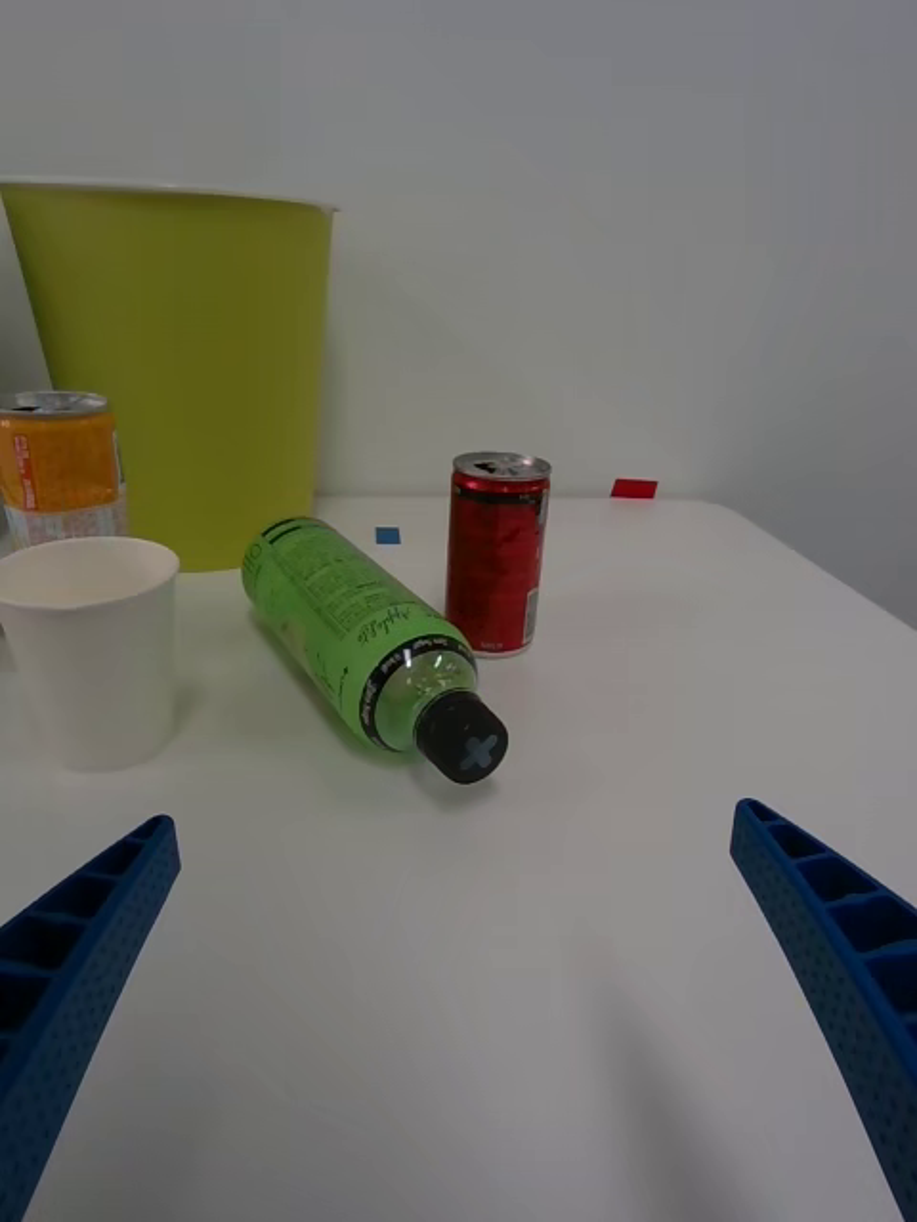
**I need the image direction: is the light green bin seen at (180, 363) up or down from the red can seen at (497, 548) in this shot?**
Up.

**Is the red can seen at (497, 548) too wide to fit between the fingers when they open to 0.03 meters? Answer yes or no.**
Yes.

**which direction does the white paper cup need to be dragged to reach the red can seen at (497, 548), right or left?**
Right.

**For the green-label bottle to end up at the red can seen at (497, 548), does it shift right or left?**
Right.

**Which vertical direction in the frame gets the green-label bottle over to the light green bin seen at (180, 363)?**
Up.

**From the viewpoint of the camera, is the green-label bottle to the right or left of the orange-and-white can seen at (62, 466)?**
Right.

